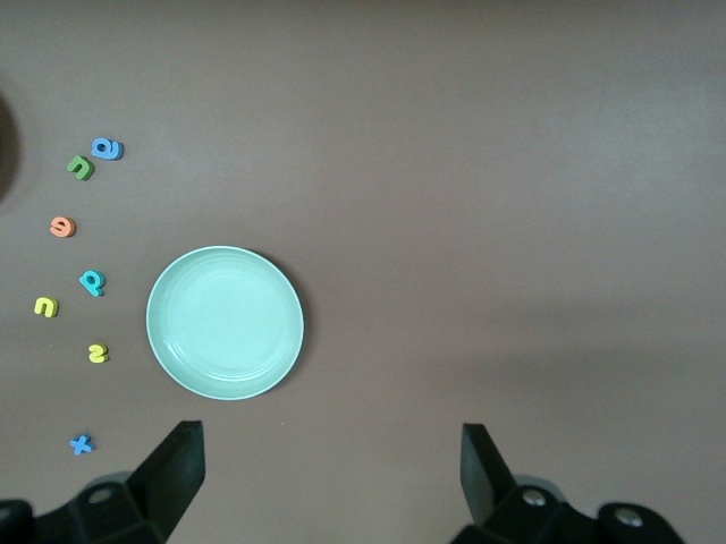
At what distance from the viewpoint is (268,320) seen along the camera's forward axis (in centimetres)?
56.8

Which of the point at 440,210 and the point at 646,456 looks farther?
the point at 646,456

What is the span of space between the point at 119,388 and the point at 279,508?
10.82 inches

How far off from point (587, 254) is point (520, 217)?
0.099 metres

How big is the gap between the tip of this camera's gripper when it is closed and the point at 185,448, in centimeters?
5.4

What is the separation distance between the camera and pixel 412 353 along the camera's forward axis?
0.574 m

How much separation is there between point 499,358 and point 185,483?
49.7cm

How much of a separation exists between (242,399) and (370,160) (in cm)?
34.5

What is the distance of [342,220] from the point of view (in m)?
0.553

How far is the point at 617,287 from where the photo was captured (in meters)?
0.557

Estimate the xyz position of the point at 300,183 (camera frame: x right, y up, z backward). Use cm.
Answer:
(-8.2, 11.3, -54.8)

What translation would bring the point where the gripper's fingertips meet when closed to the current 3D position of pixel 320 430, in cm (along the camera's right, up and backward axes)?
(-5.1, -15.1, -42.7)

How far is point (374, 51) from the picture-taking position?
0.526 meters

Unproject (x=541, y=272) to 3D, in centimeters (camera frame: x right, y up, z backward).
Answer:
(22.3, 0.2, -55.7)

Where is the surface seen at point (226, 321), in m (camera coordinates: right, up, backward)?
(-0.182, -0.062, -0.570)

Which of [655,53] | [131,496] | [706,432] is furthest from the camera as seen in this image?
[706,432]

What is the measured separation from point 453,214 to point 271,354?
0.294 metres

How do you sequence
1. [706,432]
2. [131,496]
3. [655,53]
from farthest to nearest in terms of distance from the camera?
1. [706,432]
2. [655,53]
3. [131,496]

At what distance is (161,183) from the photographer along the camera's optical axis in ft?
1.809

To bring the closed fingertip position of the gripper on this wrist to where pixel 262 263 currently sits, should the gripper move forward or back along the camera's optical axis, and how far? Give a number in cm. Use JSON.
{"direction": "forward", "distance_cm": 37.8}

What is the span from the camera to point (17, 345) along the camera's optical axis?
584 millimetres

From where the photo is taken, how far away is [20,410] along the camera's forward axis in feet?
1.959

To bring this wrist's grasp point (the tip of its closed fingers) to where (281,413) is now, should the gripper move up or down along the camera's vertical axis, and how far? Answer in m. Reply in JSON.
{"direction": "down", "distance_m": 0.128}

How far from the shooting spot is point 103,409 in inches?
23.41

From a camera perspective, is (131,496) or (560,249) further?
(560,249)

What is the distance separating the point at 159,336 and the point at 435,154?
41.7 cm
